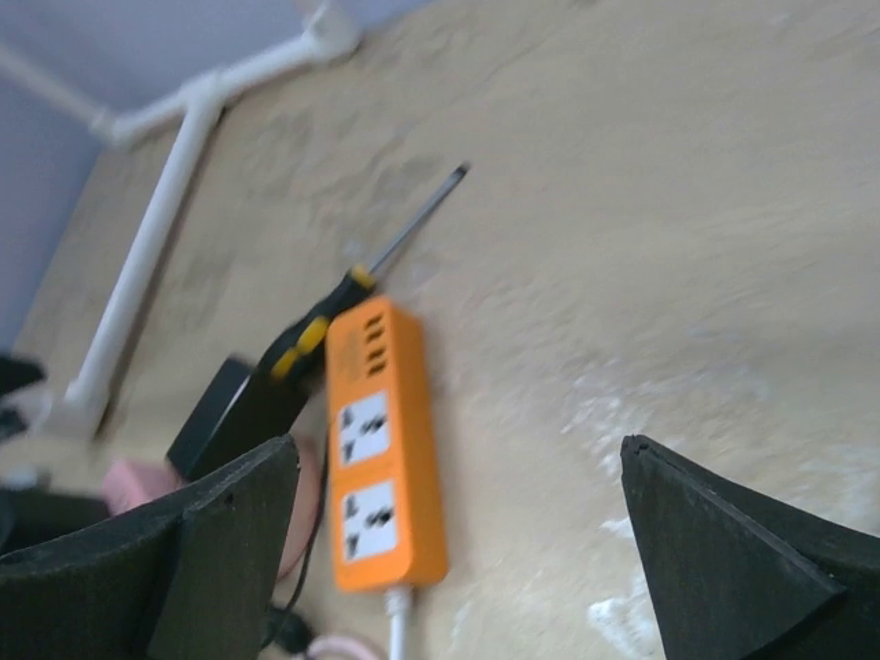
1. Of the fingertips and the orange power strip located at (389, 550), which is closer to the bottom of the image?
the orange power strip located at (389, 550)
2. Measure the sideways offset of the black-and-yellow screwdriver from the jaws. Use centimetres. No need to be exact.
11 centimetres to the left
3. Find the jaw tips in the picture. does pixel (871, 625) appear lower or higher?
lower
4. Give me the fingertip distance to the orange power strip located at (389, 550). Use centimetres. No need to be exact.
approx. 16 centimetres
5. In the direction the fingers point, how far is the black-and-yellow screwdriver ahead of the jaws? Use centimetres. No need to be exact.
approx. 17 centimetres
